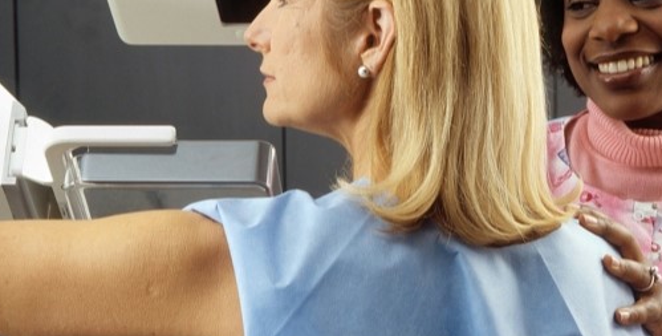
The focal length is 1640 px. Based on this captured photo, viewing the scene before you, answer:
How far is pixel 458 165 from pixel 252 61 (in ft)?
6.72

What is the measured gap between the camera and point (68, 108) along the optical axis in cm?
324

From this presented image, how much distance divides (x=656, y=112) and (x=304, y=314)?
25.9 inches

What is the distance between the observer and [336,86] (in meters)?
1.28

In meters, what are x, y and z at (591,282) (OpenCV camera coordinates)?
(0.20, 0.09, 1.24)

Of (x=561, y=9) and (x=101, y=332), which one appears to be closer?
(x=101, y=332)

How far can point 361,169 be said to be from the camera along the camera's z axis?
1.27 meters

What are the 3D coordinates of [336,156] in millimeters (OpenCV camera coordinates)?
(11, -24, 3289)

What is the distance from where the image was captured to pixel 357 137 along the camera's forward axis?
50.8 inches

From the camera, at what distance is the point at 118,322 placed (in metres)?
1.21

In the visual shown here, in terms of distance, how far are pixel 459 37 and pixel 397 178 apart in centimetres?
12

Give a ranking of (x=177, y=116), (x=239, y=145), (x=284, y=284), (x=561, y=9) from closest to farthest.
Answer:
(x=284, y=284) < (x=239, y=145) < (x=561, y=9) < (x=177, y=116)

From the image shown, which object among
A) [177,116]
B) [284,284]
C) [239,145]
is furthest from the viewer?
[177,116]

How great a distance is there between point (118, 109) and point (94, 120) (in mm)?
51

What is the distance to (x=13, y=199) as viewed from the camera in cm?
159

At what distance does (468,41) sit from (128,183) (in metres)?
0.42

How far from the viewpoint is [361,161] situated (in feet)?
4.19

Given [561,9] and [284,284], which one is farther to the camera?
[561,9]

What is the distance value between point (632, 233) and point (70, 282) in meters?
0.53

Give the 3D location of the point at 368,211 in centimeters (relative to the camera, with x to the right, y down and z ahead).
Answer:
(3, 3, 120)

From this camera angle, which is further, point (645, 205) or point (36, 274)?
point (645, 205)

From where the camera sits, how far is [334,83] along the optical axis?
128 centimetres

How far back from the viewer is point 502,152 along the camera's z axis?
122 cm
